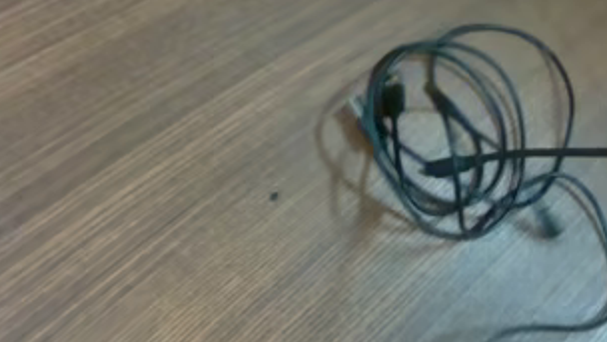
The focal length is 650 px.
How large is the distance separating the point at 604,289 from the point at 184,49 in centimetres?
28.9

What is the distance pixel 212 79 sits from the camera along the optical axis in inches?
14.31

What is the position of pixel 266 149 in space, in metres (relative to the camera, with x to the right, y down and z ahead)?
(-0.018, -0.011, 0.357)

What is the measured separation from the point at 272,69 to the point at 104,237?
13.0cm

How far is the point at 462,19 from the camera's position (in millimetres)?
433

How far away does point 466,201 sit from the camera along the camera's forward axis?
380mm

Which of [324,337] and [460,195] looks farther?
[460,195]

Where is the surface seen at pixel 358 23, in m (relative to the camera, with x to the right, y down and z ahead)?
(0.035, -0.091, 0.406)

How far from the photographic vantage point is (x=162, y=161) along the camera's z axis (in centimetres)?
33.9

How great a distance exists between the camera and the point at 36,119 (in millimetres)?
330

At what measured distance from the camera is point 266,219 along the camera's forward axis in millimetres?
342

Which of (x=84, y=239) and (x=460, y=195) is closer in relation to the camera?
(x=84, y=239)

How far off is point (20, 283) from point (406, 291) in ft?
0.606

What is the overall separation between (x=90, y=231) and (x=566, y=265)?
27.1cm

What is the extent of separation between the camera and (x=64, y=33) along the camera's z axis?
0.350 m

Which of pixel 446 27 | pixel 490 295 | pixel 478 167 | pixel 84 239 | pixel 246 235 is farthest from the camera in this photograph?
pixel 446 27

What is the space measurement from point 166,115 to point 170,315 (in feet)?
0.337

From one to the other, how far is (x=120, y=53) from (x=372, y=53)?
5.61 inches

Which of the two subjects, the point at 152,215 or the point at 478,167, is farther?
the point at 478,167

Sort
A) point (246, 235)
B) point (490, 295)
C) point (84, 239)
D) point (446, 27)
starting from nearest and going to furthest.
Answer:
point (84, 239), point (246, 235), point (490, 295), point (446, 27)

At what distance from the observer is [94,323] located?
0.989 ft

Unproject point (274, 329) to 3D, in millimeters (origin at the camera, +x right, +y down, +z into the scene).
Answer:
(-14, 78, 321)

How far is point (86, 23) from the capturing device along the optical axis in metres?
0.355
